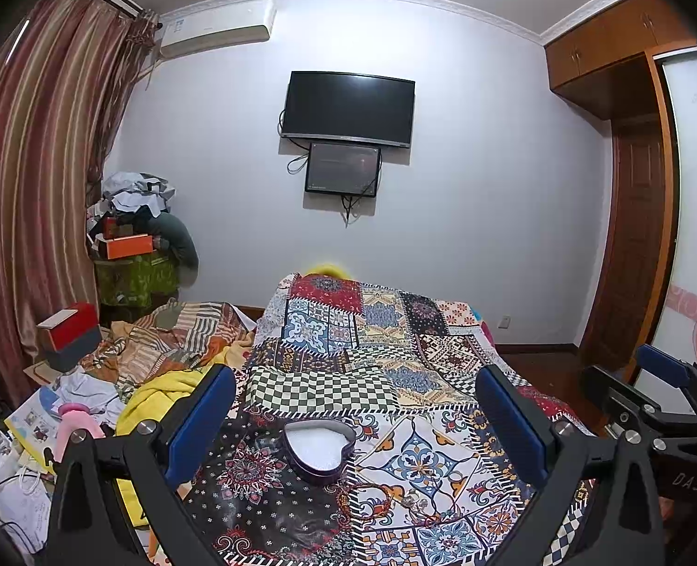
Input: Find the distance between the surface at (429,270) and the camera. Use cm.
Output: 171.6 cm
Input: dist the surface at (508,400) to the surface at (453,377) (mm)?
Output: 633 mm
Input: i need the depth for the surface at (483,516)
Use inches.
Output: 8.9 in
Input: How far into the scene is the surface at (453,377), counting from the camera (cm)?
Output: 64.7 cm
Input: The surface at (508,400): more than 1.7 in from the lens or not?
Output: Yes
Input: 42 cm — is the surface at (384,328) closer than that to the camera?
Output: No
